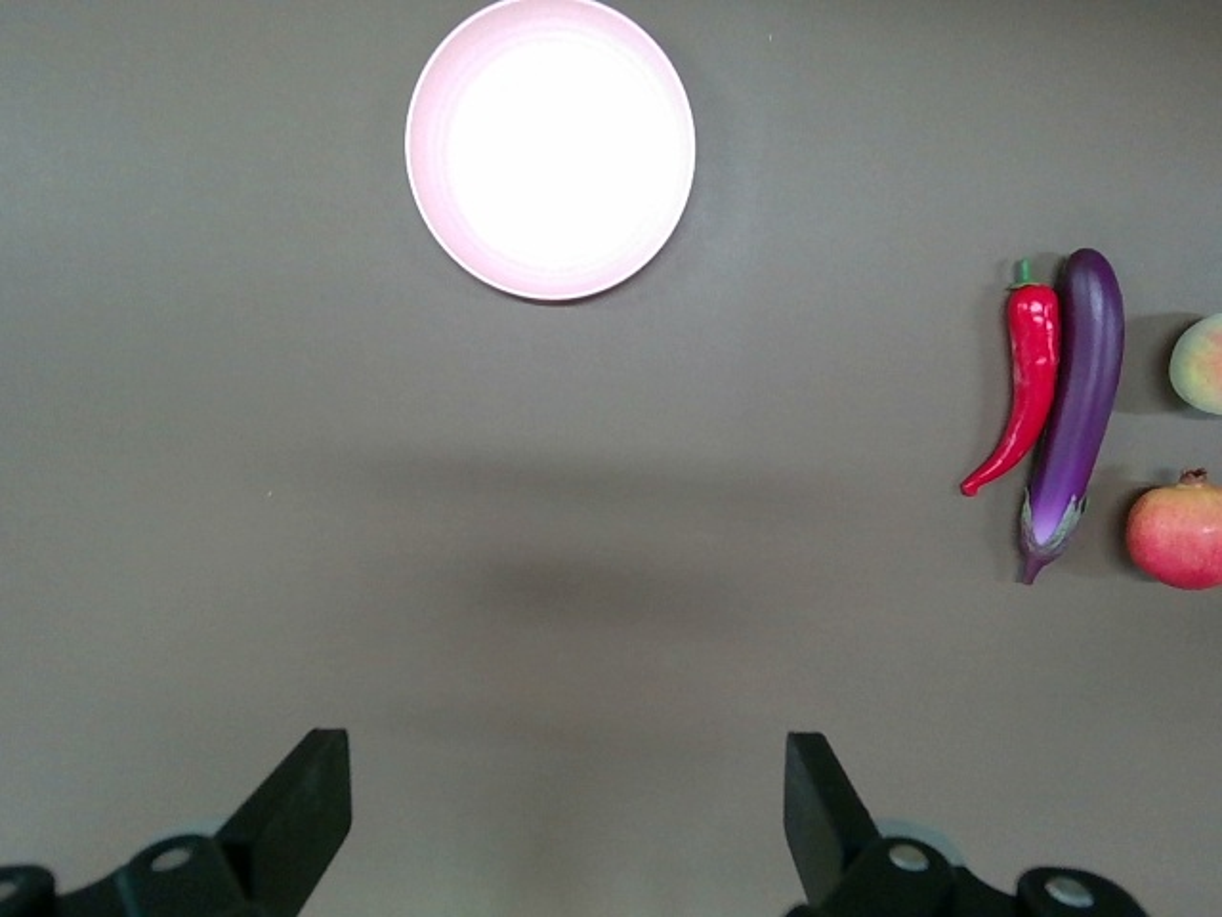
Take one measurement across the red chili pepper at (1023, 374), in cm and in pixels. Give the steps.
Physical span ≈ 14.1 cm
Opposite edges: (998, 477), (1046, 287)
Apparent span = sqrt((1046 - 998)^2 + (477 - 287)^2) = 196 px
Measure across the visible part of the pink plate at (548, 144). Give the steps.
Physical span ≈ 19.7 cm
Opposite edges: (405, 149), (694, 149)
Apparent span = 694 - 405 = 289 px
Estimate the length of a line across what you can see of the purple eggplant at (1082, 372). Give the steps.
Physical span ≈ 22.2 cm
Opposite edges: (1052, 560), (1101, 255)
Apparent span = sqrt((1101 - 1052)^2 + (560 - 255)^2) = 309 px
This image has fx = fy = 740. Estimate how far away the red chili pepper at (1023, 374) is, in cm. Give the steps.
Distance from the camera = focal length * physical span / apparent span = 740 * 14.1 / 196 = 53.2 cm
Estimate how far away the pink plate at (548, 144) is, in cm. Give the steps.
Distance from the camera = focal length * physical span / apparent span = 740 * 19.7 / 289 = 50.4 cm
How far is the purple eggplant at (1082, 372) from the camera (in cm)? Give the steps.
Distance from the camera = focal length * physical span / apparent span = 740 * 22.2 / 309 = 53.2 cm
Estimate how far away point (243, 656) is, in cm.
60.2
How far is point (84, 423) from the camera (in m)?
0.565
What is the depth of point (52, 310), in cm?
54.8
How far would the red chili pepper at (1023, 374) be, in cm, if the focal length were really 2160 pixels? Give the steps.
Distance from the camera = focal length * physical span / apparent span = 2160 * 14.1 / 196 = 155.4 cm
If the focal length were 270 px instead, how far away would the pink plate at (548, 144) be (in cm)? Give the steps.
Distance from the camera = focal length * physical span / apparent span = 270 * 19.7 / 289 = 18.4 cm
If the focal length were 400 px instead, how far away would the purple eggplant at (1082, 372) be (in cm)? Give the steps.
Distance from the camera = focal length * physical span / apparent span = 400 * 22.2 / 309 = 28.7 cm
